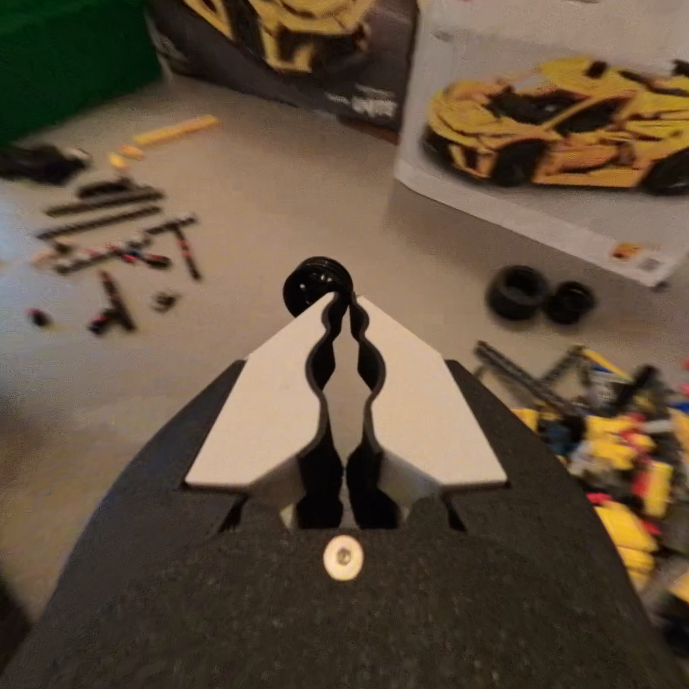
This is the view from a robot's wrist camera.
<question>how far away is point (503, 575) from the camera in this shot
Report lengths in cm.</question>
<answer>4.9 centimeters</answer>
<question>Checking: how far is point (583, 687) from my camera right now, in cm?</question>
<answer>3.9 centimeters</answer>
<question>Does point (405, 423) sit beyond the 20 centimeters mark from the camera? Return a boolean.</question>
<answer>false</answer>
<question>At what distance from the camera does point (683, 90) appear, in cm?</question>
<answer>19.8 centimeters</answer>
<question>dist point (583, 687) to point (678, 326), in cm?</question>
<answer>33.8 centimeters</answer>
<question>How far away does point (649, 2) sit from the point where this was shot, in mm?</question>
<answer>181 millimeters</answer>
